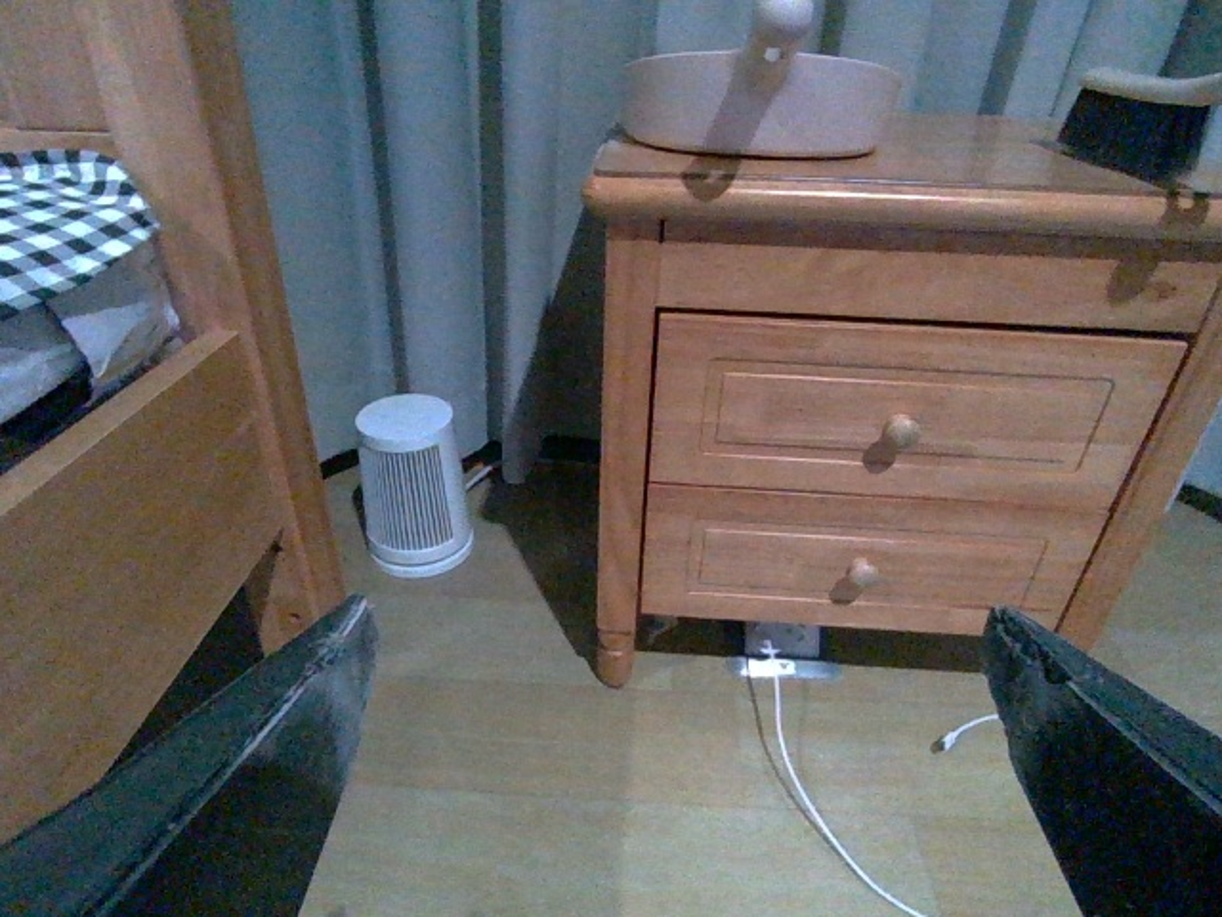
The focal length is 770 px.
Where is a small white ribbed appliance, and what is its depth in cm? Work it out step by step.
Position in the image: (415, 484)
Opposite edges: (362, 493), (462, 477)
Size in the image = √((462 - 362)² + (493 - 477)²) = 101 px
Actual size ≈ 11.8 cm
Distance from the camera = focal length · actual size / size in the image = 770 · 11.8 / 101 = 90.0 cm
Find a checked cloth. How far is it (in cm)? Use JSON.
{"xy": [58, 213], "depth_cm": 40.0}
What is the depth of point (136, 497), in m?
0.390
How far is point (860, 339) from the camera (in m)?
0.537
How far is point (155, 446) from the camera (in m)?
0.405
